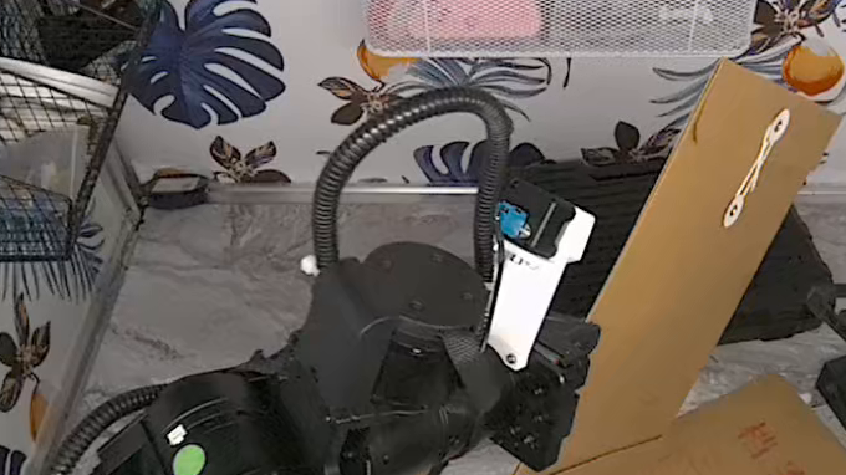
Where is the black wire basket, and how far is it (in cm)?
(50, 23), 99.2 cm
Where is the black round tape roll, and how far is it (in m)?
(168, 189), 1.220 m
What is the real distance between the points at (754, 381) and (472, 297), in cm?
72.3
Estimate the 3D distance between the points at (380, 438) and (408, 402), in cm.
3.2
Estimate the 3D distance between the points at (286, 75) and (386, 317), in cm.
85.3
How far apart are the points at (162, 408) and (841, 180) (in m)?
1.068
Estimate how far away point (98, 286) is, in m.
1.201
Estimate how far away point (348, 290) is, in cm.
38.4
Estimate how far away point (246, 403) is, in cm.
41.2
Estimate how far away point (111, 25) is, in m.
0.893
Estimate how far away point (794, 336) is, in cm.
108.0
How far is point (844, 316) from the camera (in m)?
0.737
